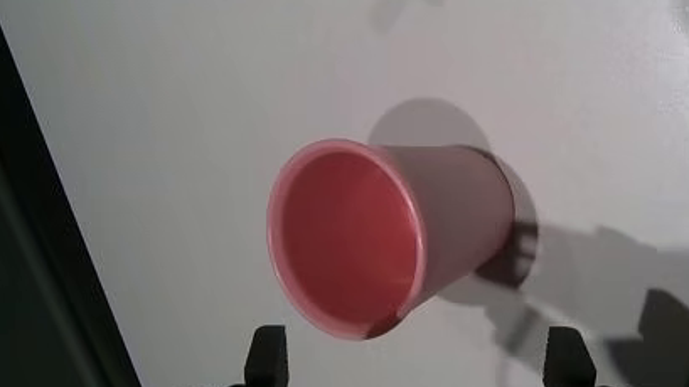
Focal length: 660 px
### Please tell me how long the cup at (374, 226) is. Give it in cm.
Estimated 9.1 centimetres.

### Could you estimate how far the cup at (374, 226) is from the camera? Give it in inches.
Somewhere near 10.9 inches.

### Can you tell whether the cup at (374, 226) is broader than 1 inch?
yep

